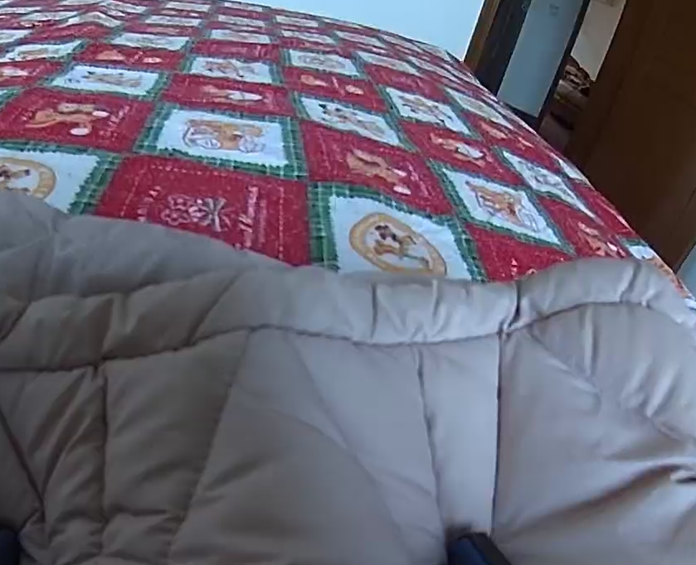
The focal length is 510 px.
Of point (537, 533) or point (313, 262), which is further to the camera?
point (313, 262)

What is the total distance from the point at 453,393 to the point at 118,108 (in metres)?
0.28

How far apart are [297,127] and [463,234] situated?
5.38 inches

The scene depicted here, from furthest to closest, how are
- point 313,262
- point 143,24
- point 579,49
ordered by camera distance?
point 579,49, point 143,24, point 313,262

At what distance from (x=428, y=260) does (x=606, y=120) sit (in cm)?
244.6

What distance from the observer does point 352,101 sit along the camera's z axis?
44.8 cm

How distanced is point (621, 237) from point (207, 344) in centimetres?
43.0

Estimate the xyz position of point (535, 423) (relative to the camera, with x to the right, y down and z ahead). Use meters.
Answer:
(0.051, 0.034, 0.125)

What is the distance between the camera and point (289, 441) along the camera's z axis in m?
0.09

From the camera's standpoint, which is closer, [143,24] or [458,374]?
[458,374]

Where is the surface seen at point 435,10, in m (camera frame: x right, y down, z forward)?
(0.406, -1.115, 1.852)

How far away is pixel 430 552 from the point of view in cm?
9.6

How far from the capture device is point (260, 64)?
483mm

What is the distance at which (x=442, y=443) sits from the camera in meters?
0.11

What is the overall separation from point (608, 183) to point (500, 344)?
7.889 feet

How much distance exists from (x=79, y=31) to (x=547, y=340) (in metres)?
0.58

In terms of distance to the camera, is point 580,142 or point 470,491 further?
point 580,142

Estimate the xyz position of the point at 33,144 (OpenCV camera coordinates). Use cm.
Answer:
(-16.3, -8.4, 23.3)

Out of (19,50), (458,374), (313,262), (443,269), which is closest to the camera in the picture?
(458,374)

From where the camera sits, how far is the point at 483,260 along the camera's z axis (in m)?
0.27

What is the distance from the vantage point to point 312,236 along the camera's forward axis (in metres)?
0.23

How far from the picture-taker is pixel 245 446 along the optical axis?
0.09 meters

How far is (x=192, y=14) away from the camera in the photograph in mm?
718
